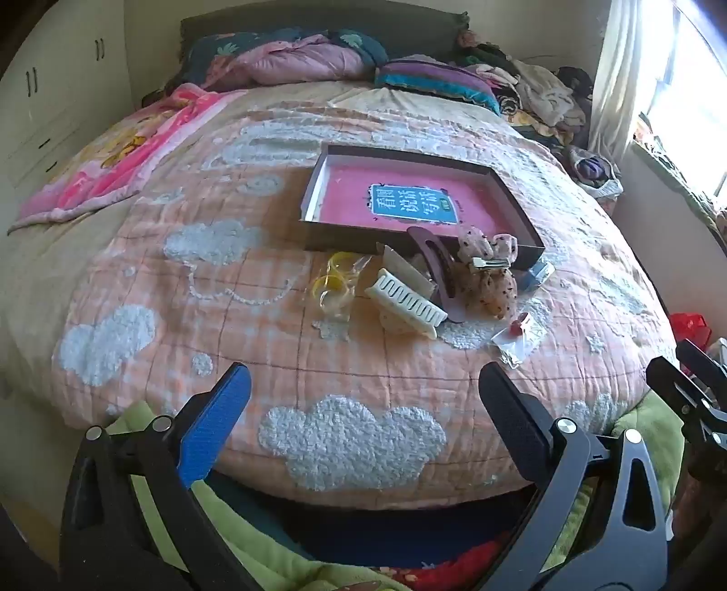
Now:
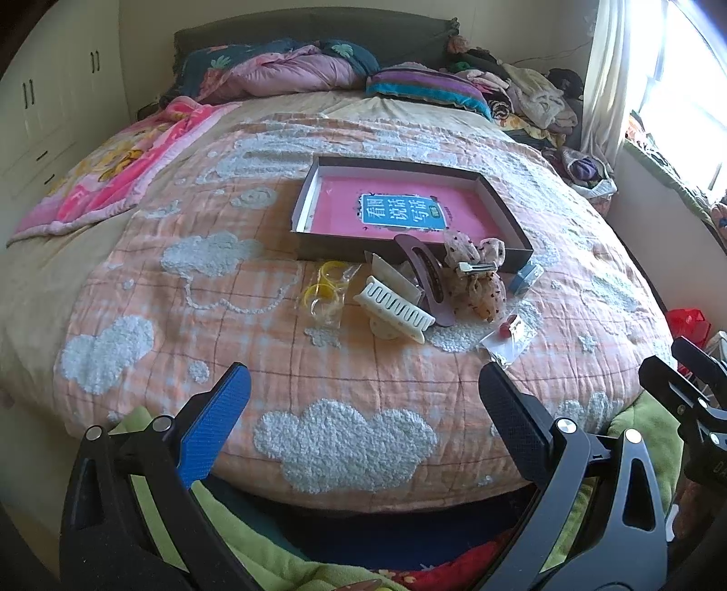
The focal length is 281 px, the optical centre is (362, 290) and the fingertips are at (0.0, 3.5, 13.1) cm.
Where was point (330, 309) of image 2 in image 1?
[339, 301]
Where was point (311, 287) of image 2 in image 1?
[320, 279]
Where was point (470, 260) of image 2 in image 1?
[483, 256]
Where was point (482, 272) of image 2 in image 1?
[495, 269]
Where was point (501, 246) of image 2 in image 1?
[514, 242]
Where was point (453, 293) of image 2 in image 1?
[465, 288]
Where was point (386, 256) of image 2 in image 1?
[398, 248]
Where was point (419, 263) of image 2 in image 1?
[431, 256]
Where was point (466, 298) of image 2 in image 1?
[478, 294]
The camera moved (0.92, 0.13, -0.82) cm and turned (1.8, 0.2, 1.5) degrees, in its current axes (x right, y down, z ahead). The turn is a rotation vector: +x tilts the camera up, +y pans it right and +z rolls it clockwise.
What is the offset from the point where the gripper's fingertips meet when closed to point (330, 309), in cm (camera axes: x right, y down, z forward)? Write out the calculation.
In image 1: (339, 301)
Lens distortion: small
With the camera's turn undone = (339, 301) rotated by (-1.8, -0.2, -1.5) degrees = (338, 310)
Disparity in x = 338 − 330 = 8 px, too small to triangulate
Estimated depth ≈ 27.2 cm
Right of the camera = (x − centre x) × depth ÷ focal length = (330 − 362) × 27.2 ÷ 281 = -3.1 cm
Down from the camera = (y − centre y) × depth ÷ focal length = (309 − 290) × 27.2 ÷ 281 = 1.8 cm
Offset = (right, down, depth) − fingertips = (-3.1, 1.8, 27.2) − (0.0, 3.5, 13.1) = (-3.1, -1.7, 14.1) cm
Would the fingertips close on that exact spot? no
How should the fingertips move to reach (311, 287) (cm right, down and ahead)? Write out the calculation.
In image 1: (320, 279)
Lens distortion: small
With the camera's turn undone = (320, 279) rotated by (-1.8, -0.2, -1.5) degrees = (319, 289)
Disparity in x = 319 − 311 = 8 px, too small to triangulate
Estimated depth ≈ 28.0 cm
Right of the camera ≈ -5.2 cm
Down from the camera ≈ -0.2 cm
Offset = (right, down, depth) − fingertips = (-5.2, -0.2, 28.0) − (0.0, 3.5, 13.1) = (-5.2, -3.7, 14.9) cm
Would the fingertips close on that exact spot? no
